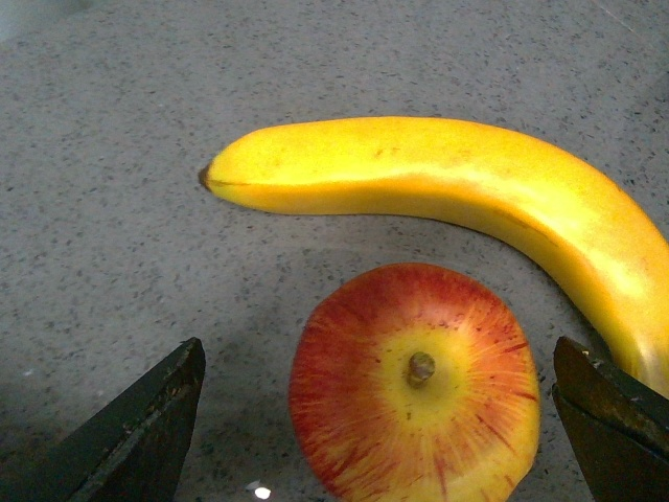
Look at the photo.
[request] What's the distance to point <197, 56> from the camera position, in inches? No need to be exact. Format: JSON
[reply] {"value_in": 9}
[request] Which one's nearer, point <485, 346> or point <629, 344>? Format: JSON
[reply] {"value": "point <485, 346>"}
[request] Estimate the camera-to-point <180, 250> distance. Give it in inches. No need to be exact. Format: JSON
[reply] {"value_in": 7}
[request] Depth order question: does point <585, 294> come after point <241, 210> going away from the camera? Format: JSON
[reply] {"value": false}
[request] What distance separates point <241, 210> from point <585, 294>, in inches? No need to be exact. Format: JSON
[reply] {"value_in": 6}
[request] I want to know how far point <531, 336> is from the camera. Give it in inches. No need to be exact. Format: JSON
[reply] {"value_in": 6}
